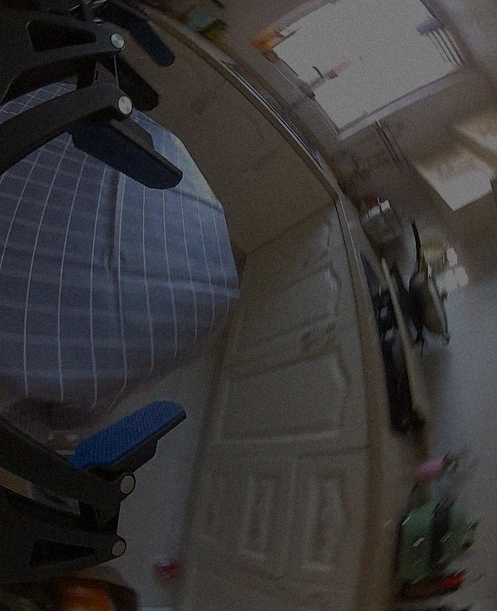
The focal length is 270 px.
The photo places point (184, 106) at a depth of 102 centimeters.
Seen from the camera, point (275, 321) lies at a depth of 115 centimeters.
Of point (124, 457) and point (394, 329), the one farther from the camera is point (394, 329).
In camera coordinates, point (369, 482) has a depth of 50 centimeters.
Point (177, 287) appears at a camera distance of 37 centimeters.
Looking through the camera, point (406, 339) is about 79 centimeters away.
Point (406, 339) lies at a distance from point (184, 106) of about 142 centimeters.
